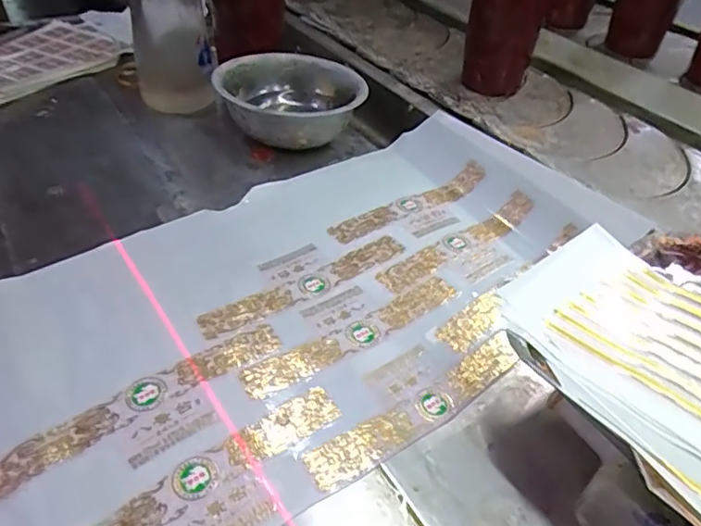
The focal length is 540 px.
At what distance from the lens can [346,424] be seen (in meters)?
0.34

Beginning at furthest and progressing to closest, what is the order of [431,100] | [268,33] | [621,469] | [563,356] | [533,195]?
[268,33] > [431,100] > [533,195] > [563,356] > [621,469]

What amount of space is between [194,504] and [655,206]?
470mm

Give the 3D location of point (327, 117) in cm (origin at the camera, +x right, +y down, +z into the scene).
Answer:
(-2.3, -14.3, 53.3)

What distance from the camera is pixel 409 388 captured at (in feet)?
1.21

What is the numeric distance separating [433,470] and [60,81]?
596 mm

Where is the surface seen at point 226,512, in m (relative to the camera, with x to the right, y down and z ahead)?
(-0.068, 0.136, 0.297)

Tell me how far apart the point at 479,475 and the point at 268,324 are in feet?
0.57

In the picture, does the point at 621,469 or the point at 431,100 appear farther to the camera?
the point at 431,100

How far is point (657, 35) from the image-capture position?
29.94 inches

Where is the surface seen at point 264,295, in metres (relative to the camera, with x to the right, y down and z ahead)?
(-0.066, 0.025, 0.415)

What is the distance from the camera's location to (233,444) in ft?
1.07

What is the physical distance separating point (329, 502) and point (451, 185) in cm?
35.1

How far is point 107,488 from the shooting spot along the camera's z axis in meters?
0.30

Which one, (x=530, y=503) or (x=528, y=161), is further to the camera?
(x=528, y=161)

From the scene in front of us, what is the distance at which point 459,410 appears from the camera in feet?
1.18

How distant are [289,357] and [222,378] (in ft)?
0.15

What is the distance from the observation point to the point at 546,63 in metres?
0.71

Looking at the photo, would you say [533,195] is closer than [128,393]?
No

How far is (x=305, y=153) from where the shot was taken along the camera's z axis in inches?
22.54

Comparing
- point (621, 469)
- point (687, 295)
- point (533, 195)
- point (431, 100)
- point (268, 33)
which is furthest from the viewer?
point (268, 33)

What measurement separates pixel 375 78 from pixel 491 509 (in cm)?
50.7

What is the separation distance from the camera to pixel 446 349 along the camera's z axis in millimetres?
397
